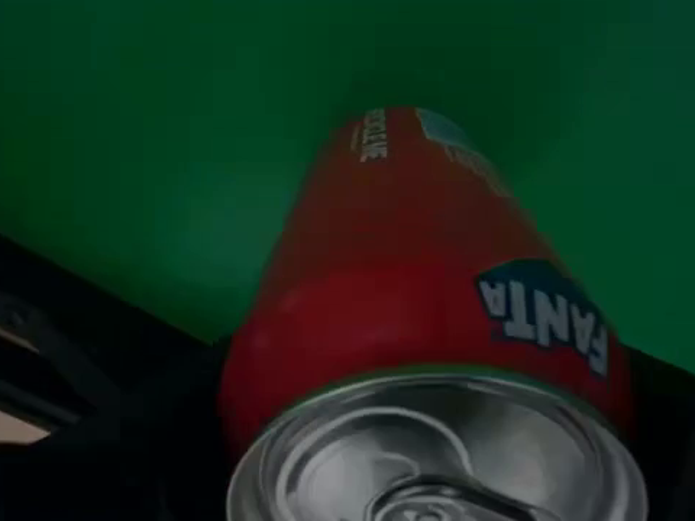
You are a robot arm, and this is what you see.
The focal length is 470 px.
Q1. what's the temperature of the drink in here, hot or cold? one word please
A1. unknown

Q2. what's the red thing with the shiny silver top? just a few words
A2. a fanta can

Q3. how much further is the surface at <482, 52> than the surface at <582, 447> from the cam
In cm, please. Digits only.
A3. 7.7

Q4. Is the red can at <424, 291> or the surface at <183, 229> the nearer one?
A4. red can at <424, 291>

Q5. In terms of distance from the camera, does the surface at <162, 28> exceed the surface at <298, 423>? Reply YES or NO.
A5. YES

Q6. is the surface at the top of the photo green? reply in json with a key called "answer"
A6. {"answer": "yes"}

